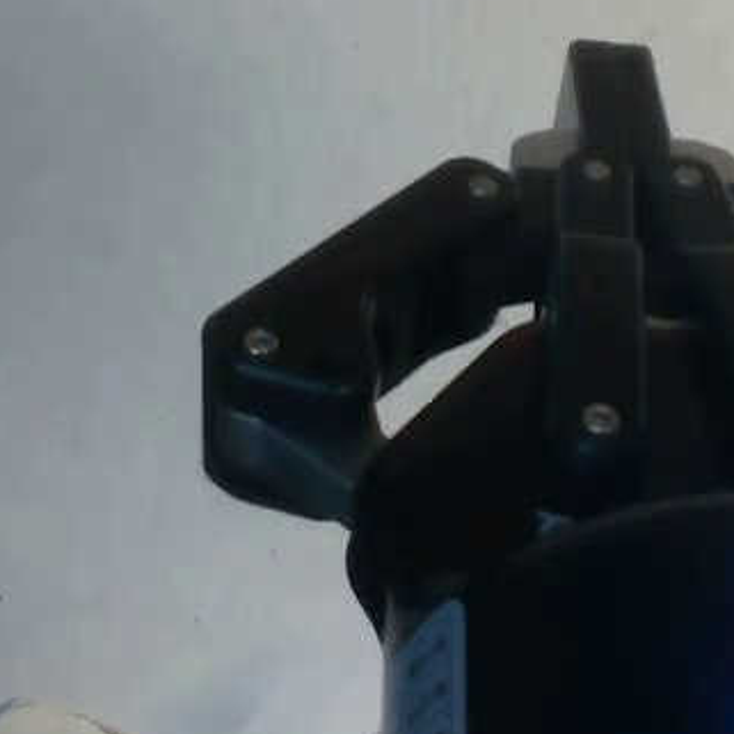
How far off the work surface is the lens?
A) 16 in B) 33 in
A)
